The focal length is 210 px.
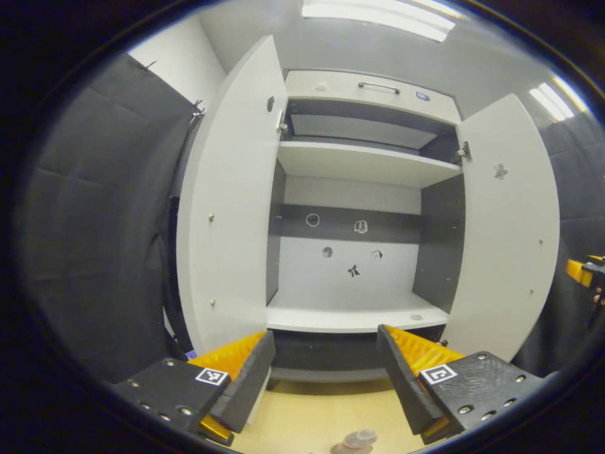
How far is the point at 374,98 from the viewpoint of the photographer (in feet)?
1.334

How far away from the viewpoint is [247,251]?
310mm

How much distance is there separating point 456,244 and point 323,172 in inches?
18.50

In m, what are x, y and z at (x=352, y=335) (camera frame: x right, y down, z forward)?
(0.178, 0.461, 0.634)

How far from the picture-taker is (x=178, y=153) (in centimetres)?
95.0

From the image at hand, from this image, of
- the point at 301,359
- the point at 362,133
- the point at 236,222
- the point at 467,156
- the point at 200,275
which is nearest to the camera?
the point at 200,275

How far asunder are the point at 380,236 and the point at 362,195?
0.174 metres

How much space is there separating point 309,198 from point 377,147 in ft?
1.103

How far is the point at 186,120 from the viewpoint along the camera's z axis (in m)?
0.972

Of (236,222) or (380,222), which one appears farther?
(380,222)

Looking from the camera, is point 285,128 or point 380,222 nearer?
point 285,128

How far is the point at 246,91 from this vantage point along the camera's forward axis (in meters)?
0.206

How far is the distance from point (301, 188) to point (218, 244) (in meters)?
0.512

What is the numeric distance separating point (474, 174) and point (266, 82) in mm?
520

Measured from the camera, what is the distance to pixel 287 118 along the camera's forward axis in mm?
501

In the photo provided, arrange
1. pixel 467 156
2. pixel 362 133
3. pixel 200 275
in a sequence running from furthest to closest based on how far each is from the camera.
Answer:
pixel 362 133
pixel 467 156
pixel 200 275

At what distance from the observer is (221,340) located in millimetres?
200

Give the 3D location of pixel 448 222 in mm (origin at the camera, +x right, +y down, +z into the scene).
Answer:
(429, -18, 483)

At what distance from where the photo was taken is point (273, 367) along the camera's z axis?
43.5 centimetres

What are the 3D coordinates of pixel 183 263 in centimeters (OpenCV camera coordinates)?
(-10.8, 3.6, 15.8)

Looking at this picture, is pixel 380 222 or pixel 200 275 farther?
pixel 380 222

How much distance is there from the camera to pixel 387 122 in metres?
0.496

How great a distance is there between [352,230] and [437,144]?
18.10 inches
